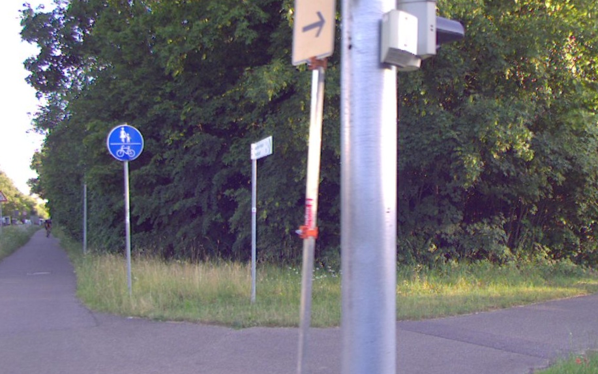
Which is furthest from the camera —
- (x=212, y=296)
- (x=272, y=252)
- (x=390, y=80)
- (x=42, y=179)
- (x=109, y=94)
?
(x=42, y=179)

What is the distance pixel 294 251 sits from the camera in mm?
16487

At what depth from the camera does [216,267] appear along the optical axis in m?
11.4

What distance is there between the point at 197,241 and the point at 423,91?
738cm

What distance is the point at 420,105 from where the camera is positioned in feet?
48.9

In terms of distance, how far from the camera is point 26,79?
84.0ft

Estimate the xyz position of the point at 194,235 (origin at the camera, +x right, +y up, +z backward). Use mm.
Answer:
(-2910, -1294, -17811)

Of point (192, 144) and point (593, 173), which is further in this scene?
point (192, 144)

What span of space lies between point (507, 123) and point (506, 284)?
330cm

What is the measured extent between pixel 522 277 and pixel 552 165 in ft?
13.2

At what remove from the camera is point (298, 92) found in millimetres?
14204

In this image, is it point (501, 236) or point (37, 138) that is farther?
point (37, 138)

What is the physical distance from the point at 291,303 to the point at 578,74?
11222mm

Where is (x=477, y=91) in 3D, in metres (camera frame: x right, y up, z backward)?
(3.98, 2.04, -14.74)

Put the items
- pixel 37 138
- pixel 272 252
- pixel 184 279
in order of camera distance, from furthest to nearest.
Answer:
pixel 37 138, pixel 272 252, pixel 184 279

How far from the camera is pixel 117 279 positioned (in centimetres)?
1248

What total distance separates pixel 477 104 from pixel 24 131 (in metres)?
26.1

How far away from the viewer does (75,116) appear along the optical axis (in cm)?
2186

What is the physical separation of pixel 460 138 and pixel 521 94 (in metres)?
2.55

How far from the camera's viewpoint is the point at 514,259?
15826 mm

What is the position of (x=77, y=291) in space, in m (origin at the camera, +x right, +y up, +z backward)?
(-4.01, -1.81, -11.55)

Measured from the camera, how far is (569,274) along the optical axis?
15909 millimetres
